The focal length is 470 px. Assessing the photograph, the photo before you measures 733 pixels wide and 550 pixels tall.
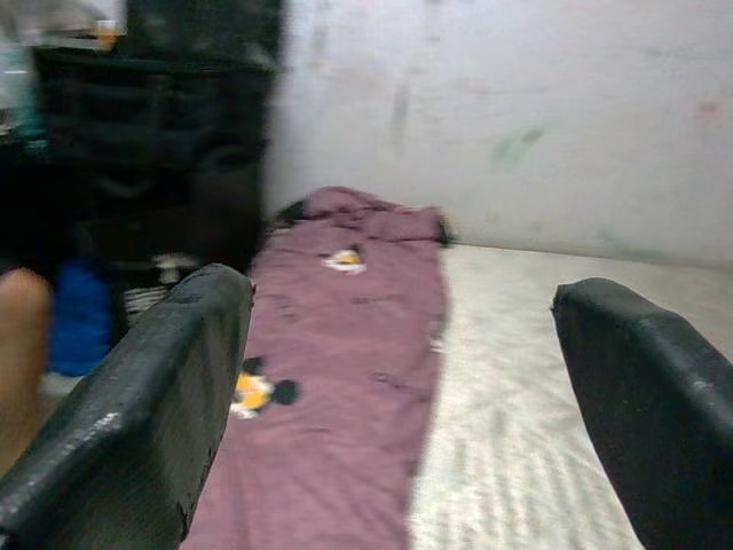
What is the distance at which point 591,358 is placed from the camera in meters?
0.087

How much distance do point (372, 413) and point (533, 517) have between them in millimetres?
232

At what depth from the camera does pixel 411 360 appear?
76.7 centimetres

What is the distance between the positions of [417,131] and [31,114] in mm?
976

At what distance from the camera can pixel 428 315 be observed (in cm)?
89.3

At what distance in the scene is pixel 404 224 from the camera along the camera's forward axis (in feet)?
4.050

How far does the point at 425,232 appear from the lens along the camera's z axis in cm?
120.9

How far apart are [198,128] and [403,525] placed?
81.4 centimetres

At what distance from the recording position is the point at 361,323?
0.863 metres

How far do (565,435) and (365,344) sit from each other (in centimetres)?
33.4

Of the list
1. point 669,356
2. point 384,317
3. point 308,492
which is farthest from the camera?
point 384,317

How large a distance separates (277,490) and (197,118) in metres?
0.732

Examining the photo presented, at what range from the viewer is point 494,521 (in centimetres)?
52.7

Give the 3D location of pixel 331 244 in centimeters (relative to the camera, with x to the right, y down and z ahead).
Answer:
(-8.9, -6.2, 114.6)

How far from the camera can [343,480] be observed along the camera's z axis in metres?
0.540

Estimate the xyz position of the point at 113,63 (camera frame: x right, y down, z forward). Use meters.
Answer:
(-0.495, -0.401, 0.905)

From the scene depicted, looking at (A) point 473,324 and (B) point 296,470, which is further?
(A) point 473,324

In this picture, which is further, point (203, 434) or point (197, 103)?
point (197, 103)

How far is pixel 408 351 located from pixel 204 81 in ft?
2.137

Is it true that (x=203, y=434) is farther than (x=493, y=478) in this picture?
No

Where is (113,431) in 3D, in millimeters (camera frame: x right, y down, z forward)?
(-29, 18, 53)

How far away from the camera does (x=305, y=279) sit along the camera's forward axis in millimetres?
996

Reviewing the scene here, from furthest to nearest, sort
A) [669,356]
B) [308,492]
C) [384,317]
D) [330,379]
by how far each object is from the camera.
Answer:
[384,317] > [330,379] > [308,492] > [669,356]
